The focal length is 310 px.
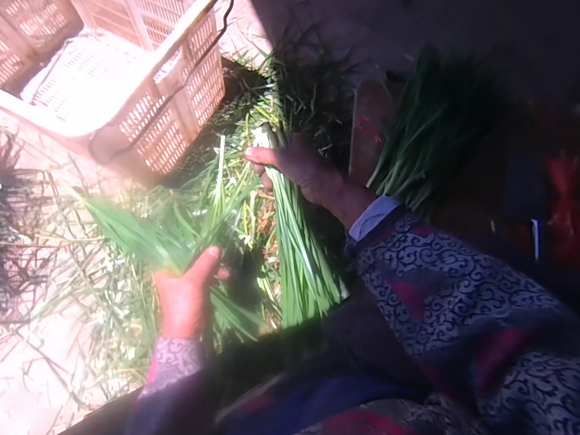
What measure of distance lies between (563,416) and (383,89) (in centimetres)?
65.4

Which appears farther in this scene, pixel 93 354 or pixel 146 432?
pixel 93 354

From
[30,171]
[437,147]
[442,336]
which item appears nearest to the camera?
[442,336]

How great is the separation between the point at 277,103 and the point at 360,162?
1.583 ft

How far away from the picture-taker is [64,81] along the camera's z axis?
1.013 metres

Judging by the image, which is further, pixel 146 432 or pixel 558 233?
pixel 558 233

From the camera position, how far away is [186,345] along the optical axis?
1.220 ft

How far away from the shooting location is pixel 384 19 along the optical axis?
1.219 m

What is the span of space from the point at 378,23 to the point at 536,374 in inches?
51.97

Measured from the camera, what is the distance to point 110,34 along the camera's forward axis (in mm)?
1102

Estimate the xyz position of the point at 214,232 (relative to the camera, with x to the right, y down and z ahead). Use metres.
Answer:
(-0.104, 0.020, 0.428)

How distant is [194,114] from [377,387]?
31.80 inches

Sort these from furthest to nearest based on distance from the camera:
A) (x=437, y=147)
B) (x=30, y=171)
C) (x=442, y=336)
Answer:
(x=30, y=171) → (x=437, y=147) → (x=442, y=336)

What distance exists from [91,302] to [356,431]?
79.3 centimetres

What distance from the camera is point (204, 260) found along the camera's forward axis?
1.346ft

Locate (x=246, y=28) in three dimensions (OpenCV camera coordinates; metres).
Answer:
(-0.160, -0.701, 1.157)

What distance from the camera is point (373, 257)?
35.9cm

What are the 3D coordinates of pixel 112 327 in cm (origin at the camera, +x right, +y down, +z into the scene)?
(-44.3, 27.4, 77.9)

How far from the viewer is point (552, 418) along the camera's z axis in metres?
0.210

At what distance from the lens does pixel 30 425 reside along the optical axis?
28.34 inches

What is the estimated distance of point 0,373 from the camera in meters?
0.750

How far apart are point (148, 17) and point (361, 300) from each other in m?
0.987

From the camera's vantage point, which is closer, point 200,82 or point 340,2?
point 200,82
